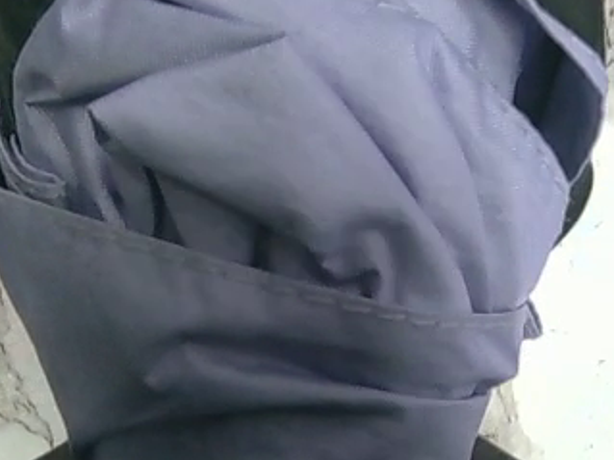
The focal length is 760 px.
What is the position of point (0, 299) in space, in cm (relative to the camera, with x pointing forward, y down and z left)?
(19.2, 1.8, 7.8)

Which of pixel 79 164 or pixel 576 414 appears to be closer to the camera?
pixel 79 164

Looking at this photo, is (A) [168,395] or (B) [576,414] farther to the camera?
(B) [576,414]

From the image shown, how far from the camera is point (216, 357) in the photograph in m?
0.075

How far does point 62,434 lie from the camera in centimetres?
20.3

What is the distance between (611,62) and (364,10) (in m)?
0.170

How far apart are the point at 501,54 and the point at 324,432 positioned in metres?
0.046

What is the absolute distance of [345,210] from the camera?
0.237 ft

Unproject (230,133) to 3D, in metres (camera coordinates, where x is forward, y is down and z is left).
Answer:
(0.072, -0.009, 0.007)

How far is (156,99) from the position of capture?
72 millimetres

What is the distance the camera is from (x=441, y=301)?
7.5 centimetres

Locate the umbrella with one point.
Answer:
(278, 303)

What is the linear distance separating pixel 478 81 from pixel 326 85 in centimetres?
1.7

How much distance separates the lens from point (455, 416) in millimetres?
79

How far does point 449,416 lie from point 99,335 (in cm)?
3.8

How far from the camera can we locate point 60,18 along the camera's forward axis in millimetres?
74

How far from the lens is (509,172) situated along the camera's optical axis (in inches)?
3.12
